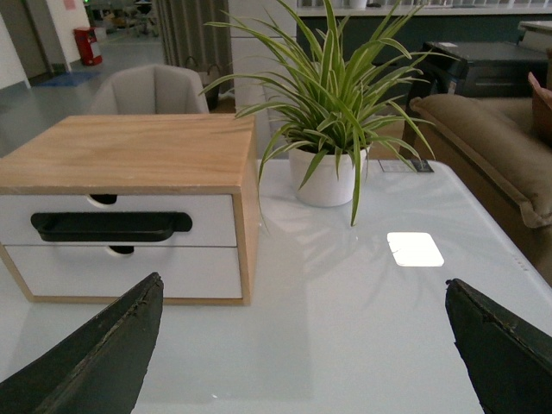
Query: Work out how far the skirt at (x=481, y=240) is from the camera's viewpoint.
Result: I can't tell, because I don't see any skirt.
